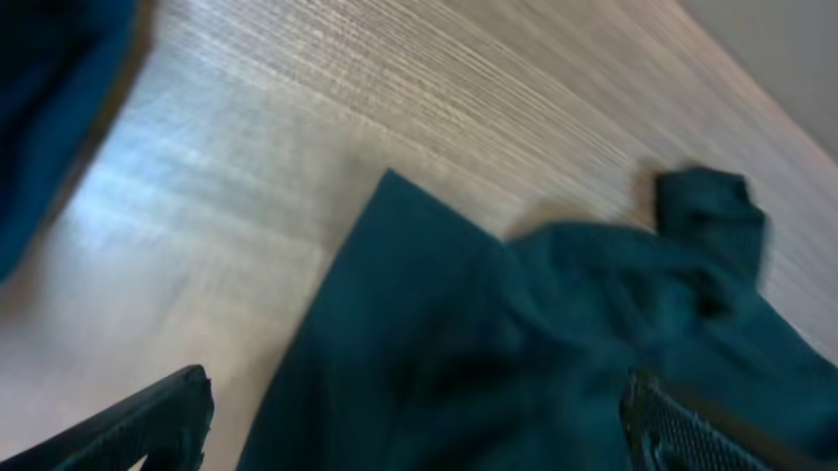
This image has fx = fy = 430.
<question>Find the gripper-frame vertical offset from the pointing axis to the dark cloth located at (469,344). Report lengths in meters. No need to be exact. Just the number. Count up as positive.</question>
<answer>-0.09</answer>
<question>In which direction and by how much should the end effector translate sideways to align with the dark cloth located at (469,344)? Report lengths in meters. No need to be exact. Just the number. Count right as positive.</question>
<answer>0.03</answer>
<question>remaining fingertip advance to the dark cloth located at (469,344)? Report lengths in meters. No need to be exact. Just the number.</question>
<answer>0.12</answer>
